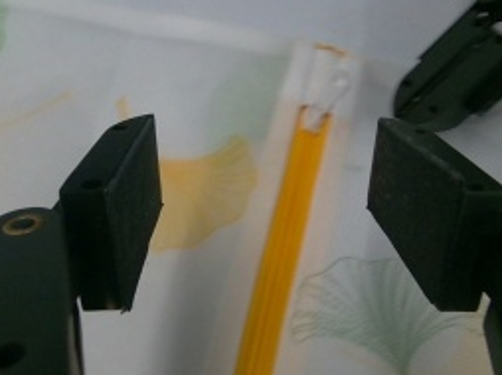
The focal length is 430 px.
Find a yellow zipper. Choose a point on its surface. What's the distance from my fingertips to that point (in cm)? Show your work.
Where the fingertips would meet: at (256, 141), depth ≈ 10.8 cm
Yellow zipper: at (281, 253), depth ≈ 13.7 cm
Forward = object depth - fingertip depth = 13.7 - 10.8 = 2.9 cm
Right of the fingertips ≈ 0.9 cm
Down from the fingertips ≈ 3.4 cm
Total distance = √(forward² + right² + down²) = √(2.9² + 0.9² + 3.4²) = 4.6 cm
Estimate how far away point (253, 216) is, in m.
0.141
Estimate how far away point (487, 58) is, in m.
0.129
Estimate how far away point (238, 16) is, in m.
0.179
